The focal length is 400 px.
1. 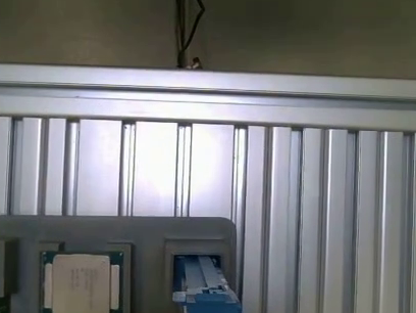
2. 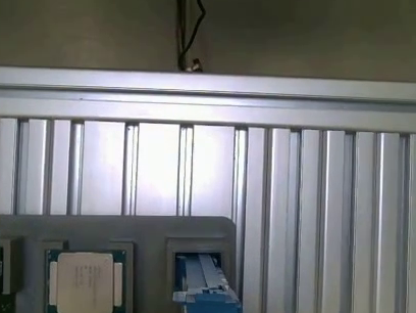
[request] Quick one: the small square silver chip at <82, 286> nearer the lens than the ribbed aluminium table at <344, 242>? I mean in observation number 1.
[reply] yes
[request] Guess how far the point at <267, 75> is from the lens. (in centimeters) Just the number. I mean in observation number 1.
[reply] 29.4
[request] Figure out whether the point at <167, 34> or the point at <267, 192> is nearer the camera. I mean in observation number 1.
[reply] point at <267, 192>
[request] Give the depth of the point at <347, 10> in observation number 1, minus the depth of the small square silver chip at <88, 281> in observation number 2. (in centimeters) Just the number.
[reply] 94.2
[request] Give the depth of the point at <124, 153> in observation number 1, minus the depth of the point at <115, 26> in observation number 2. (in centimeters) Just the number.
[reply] -86.7
